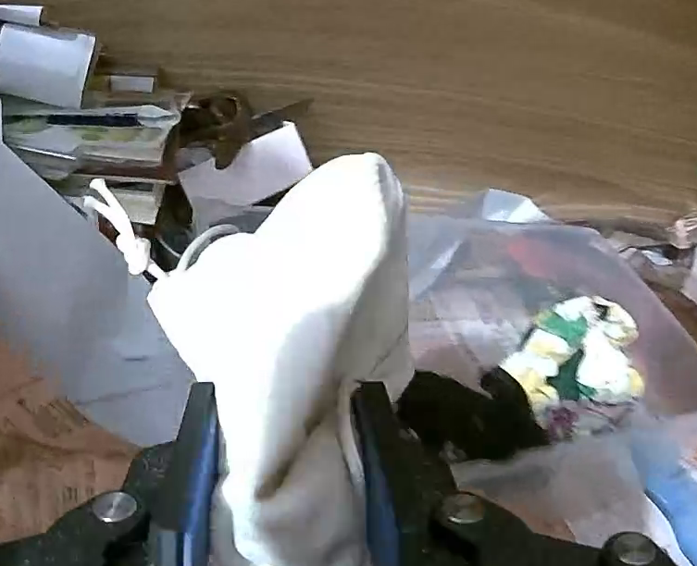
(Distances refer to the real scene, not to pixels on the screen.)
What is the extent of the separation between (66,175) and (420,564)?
0.746 ft

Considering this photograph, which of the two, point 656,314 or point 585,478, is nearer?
point 585,478

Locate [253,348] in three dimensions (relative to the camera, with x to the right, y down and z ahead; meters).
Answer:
(-0.017, 0.012, 0.101)

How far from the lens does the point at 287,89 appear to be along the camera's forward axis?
1.182ft

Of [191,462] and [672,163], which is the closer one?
[191,462]

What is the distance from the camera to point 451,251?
0.36 metres

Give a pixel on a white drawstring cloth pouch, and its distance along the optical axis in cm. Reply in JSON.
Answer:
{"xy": [304, 326], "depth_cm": 10.1}

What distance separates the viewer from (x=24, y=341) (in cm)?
22.0

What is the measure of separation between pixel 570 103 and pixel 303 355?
0.40 metres

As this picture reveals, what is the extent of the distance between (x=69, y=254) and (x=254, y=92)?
6.92 inches

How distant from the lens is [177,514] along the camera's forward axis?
0.07 m

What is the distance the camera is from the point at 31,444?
22.3 centimetres

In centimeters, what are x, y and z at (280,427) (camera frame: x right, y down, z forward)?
(-1.2, 2.6, 9.8)

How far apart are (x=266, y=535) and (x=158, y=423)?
0.17 meters

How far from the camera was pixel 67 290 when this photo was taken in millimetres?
239

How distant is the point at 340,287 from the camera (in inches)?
4.16

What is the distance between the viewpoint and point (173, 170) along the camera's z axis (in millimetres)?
274

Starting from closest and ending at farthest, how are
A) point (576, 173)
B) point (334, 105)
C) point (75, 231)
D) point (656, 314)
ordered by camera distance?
point (75, 231), point (656, 314), point (334, 105), point (576, 173)
